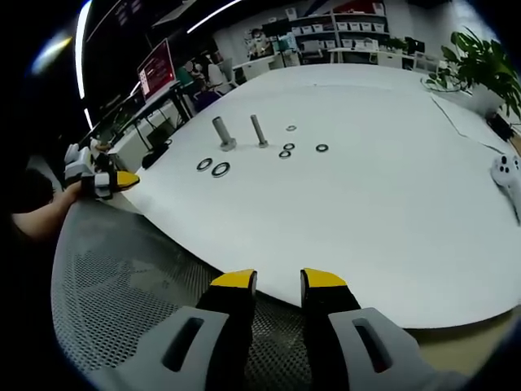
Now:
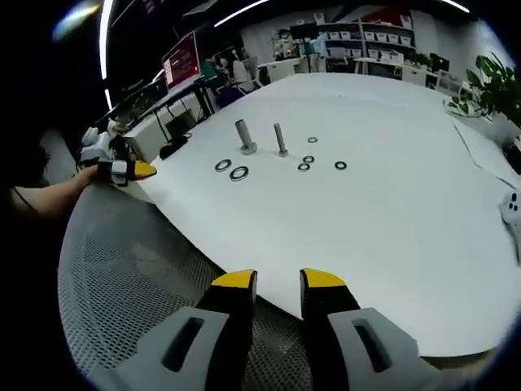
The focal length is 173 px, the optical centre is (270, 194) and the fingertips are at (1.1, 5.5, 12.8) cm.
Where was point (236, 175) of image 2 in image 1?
[218, 172]
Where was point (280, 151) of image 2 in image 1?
[260, 142]
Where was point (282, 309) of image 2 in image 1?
[283, 303]
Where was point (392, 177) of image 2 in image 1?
[376, 154]
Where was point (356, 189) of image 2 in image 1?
[341, 169]
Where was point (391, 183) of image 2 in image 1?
[376, 160]
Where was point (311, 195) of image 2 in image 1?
[295, 181]
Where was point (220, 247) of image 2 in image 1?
[210, 247]
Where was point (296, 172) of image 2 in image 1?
[278, 160]
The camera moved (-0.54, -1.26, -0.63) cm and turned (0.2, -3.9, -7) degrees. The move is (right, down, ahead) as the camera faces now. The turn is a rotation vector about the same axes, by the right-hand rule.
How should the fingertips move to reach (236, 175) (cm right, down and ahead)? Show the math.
Match in image 1: (218, 172)
Lens distortion: small
Corrected for the turn = (218, 172) rotated by (-0.2, 3.9, 7) degrees = (234, 168)
Shift in y = 168 - 175 = -7 px, too small to triangulate
Depth by eye ≈ 29.3 cm
Right of the camera ≈ -5.9 cm
Down from the camera ≈ -3.3 cm
From the fingertips = (right, down, depth) - fingertips = (-5.9, -3.3, 29.3) - (1.1, 5.5, 12.8) = (-7.0, -8.8, 16.5) cm
Would the fingertips close on that exact spot? no
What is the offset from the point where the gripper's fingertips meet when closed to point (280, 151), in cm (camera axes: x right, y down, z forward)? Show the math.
Match in image 1: (260, 142)
Lens distortion: small
Corrected for the turn = (260, 142) rotated by (-0.2, 3.9, 7) degrees = (278, 143)
Shift in y = 143 - 151 = -8 px, too small to triangulate
Depth by eye ≈ 29.9 cm
Right of the camera ≈ 1.8 cm
Down from the camera ≈ -7.8 cm
From the fingertips = (right, down, depth) - fingertips = (1.8, -7.8, 29.9) - (1.1, 5.5, 12.8) = (0.7, -13.3, 17.1) cm
Would the fingertips close on that exact spot? no
